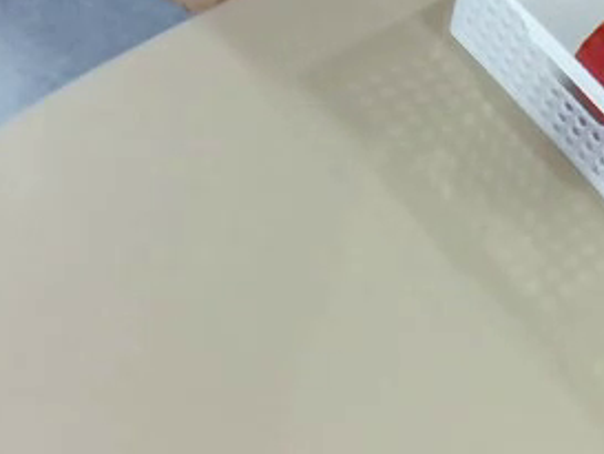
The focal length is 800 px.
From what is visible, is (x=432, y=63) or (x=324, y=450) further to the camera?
(x=432, y=63)

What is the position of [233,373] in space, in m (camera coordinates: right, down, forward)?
(-0.036, 0.073, 0.401)

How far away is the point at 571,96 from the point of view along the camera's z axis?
0.429 meters

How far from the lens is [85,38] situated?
1.597 metres

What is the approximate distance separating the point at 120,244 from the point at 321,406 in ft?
0.450

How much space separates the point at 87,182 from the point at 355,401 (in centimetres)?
19.0

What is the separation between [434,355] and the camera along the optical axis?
0.413 meters

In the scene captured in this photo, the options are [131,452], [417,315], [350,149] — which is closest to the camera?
[131,452]

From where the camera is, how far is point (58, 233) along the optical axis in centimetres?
42.5

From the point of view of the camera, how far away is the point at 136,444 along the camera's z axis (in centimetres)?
38.2

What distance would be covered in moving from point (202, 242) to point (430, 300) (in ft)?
0.414

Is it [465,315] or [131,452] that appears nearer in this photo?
[131,452]

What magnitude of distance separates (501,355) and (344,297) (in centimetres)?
9.0

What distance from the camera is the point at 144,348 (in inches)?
15.83

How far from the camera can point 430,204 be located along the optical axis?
17.73 inches

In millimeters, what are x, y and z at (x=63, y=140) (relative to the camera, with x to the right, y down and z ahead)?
(-138, -50, 449)

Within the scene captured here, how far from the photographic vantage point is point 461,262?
437 millimetres

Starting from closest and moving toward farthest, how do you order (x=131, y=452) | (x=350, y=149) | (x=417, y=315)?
1. (x=131, y=452)
2. (x=417, y=315)
3. (x=350, y=149)

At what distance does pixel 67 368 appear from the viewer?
395mm

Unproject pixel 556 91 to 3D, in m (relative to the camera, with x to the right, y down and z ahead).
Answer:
(0.143, -0.079, 0.439)

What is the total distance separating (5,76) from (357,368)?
136.0cm

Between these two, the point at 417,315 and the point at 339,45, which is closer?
the point at 417,315

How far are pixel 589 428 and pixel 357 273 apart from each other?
15.2cm
